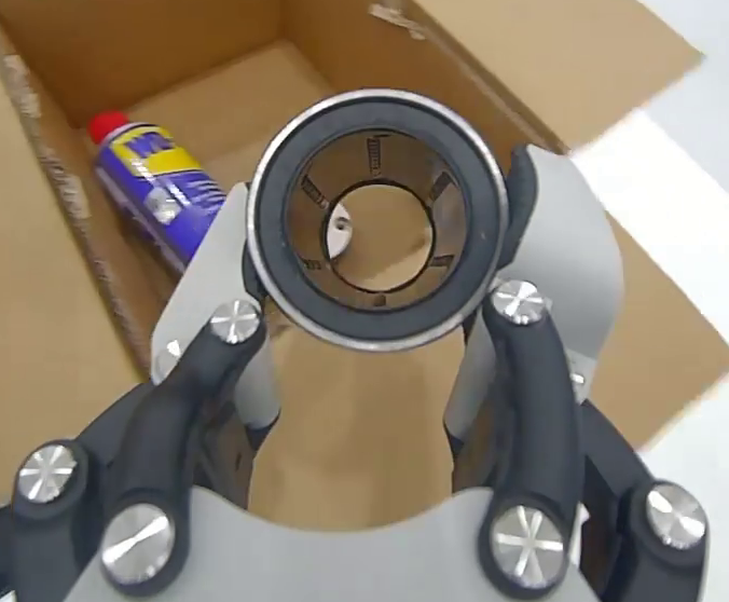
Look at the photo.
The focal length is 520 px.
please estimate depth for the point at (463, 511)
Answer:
~6.9 centimeters
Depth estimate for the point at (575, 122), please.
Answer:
~26.8 centimeters
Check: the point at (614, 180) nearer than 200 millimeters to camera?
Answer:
No
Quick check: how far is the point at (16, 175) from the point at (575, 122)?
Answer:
~29.2 centimeters
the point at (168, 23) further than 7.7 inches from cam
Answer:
Yes
